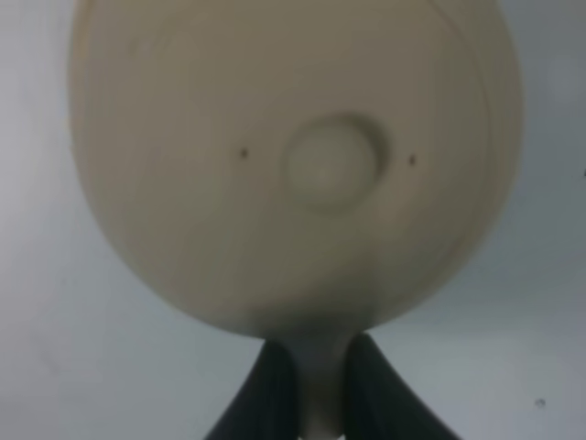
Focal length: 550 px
what depth is the surface at (x=543, y=418) at 197 millimetres.
Does the surface at (x=209, y=360) sit beyond the 400 millimetres mark from the camera? Write 1 for yes and 0 for no. 0
Are the camera and the surface at (x=525, y=283) separated by more than 400 millimetres? Write 1 for yes and 0 for no. 0
How far from the surface at (x=364, y=423) is the surface at (x=417, y=336)? 101 millimetres.
